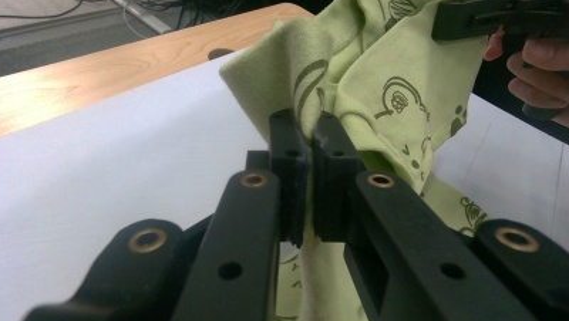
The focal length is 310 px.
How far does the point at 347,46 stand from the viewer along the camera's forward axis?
0.636 ft

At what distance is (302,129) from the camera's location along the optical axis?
10.6 cm

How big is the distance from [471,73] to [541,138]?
0.994ft

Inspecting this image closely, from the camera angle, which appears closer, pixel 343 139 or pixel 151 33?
pixel 343 139

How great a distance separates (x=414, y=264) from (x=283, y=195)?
0.043 meters

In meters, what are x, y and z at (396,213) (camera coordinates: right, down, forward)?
(0.025, 0.012, 0.068)

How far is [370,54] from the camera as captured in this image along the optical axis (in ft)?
0.585

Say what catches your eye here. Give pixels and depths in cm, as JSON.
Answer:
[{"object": "cloth", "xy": [374, 85], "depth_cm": 17.5}]

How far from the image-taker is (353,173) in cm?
8.8

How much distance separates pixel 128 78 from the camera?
335mm

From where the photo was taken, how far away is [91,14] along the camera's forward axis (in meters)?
1.490

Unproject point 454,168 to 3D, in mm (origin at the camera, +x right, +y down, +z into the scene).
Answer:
(185, 9, 339)

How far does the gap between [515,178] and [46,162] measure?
46.0 centimetres

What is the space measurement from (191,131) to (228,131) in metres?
0.034

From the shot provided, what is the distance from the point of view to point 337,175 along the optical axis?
0.088 metres

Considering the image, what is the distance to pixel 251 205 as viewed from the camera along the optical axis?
71mm

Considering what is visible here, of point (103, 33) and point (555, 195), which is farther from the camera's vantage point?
point (103, 33)

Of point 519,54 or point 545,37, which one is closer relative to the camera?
point 545,37
